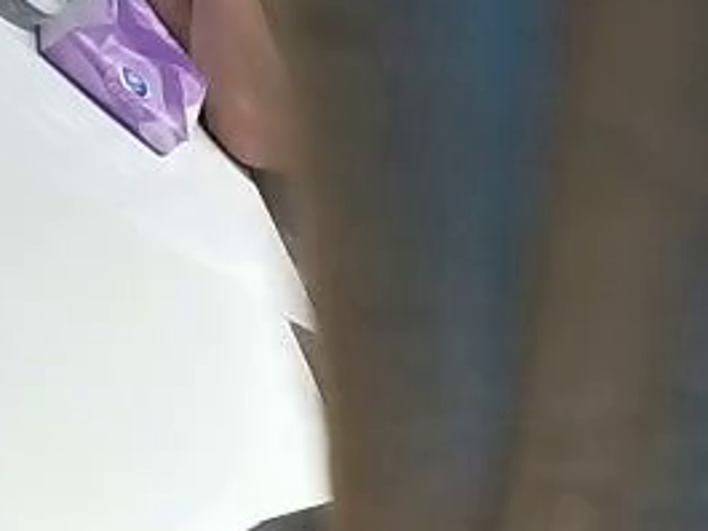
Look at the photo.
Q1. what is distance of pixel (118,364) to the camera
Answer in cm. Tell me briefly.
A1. The range from the camera to pixel (118,364) is 55.7 cm.

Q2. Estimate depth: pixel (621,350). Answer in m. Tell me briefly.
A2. The z-distance from the camera to pixel (621,350) is 0.043 m.

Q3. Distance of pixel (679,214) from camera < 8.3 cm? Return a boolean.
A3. true

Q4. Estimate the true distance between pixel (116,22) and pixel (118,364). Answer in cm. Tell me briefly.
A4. Going straight from pixel (116,22) to pixel (118,364) covers 33.3 cm.

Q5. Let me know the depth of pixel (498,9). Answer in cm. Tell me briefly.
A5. Pixel (498,9) has a depth from the camera of 3.8 cm.

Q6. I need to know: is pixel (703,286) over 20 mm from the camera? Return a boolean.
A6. true

